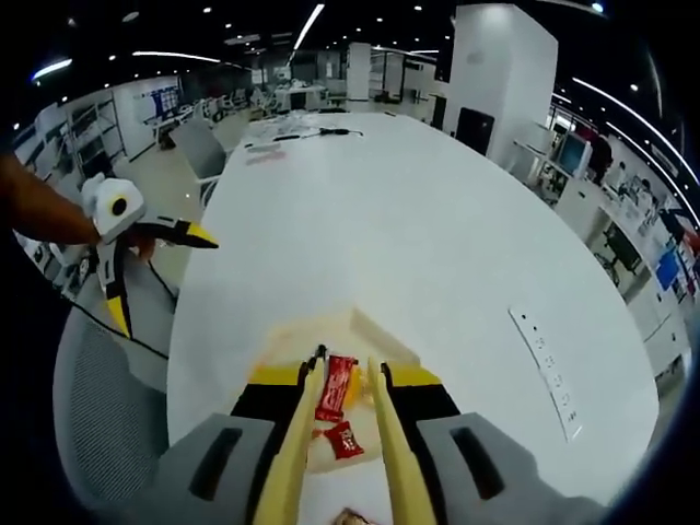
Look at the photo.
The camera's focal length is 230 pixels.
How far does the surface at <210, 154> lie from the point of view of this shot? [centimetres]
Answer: Approx. 119.7 cm
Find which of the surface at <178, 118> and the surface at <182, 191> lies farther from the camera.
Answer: The surface at <178, 118>
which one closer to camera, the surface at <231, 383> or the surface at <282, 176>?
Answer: The surface at <231, 383>
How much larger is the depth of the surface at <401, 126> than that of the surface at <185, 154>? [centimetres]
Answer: Approx. 21.7 cm
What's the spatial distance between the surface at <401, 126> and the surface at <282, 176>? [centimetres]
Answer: Approx. 93.4 cm
